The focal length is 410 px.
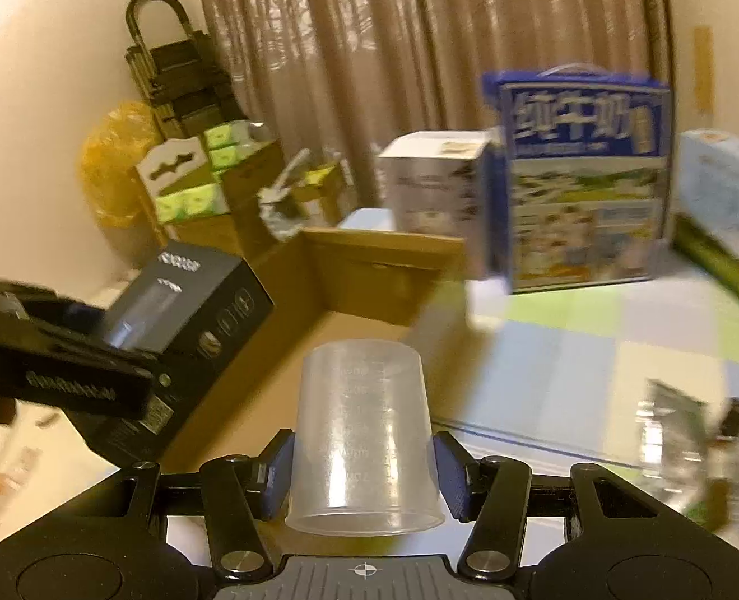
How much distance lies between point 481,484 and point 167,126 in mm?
1849

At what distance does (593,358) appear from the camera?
41.1 centimetres

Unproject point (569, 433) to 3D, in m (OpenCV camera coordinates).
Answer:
(0.186, 0.120, 0.343)

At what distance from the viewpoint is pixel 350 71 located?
4.870ft

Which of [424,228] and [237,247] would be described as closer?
[424,228]

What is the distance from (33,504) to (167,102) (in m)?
1.569

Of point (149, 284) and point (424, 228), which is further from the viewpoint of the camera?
point (424, 228)

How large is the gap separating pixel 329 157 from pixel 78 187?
1.064 meters

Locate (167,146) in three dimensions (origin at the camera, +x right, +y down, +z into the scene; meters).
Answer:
(-0.749, -0.591, 1.370)

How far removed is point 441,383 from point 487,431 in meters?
0.065

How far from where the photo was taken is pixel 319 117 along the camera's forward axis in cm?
166.0

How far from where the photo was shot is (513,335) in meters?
0.466

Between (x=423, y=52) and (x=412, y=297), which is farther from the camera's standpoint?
(x=423, y=52)

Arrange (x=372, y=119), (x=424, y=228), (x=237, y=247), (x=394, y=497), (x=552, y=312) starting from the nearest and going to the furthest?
(x=394, y=497) → (x=552, y=312) → (x=424, y=228) → (x=237, y=247) → (x=372, y=119)

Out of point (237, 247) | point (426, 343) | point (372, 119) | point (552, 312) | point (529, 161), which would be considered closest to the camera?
point (426, 343)

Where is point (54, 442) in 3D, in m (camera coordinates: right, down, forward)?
(-0.823, 0.348, 0.817)

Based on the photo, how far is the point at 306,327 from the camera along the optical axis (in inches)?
21.10

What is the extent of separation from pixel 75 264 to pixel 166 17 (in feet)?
3.986

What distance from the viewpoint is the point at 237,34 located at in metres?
1.591

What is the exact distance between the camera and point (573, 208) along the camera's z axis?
45.1 cm

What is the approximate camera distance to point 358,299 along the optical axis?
527mm

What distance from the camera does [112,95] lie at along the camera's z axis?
134.0cm

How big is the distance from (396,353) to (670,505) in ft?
0.884
